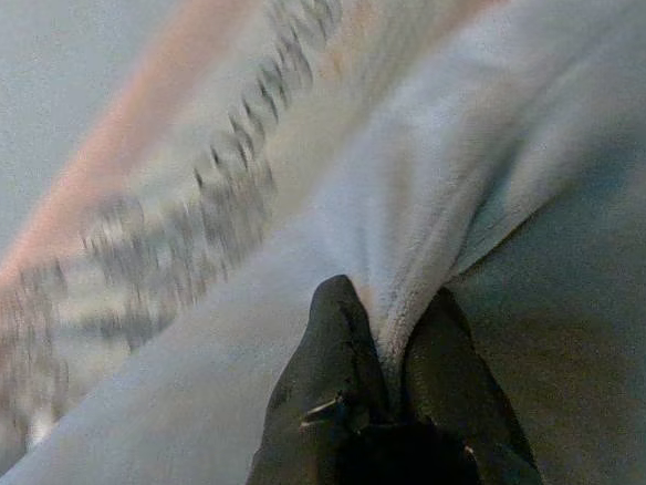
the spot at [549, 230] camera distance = 85 millimeters.
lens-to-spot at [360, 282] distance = 74 millimeters.
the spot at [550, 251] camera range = 86 millimeters.
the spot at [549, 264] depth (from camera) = 87 millimeters.
